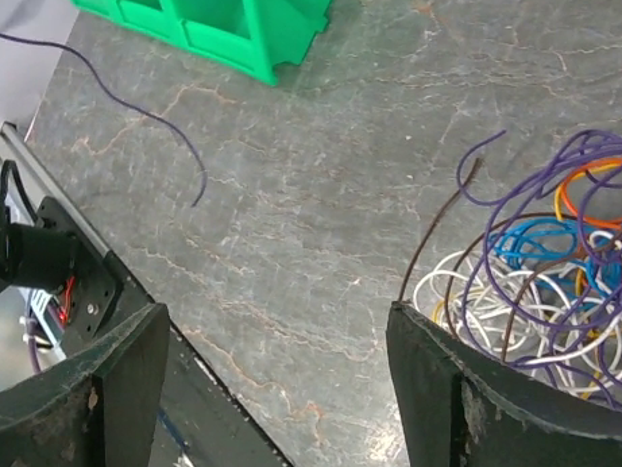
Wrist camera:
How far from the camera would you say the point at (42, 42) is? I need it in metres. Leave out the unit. 0.697
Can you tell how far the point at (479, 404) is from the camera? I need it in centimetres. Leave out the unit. 8.3
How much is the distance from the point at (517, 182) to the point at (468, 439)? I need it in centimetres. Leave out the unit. 23.1
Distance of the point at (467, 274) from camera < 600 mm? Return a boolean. True
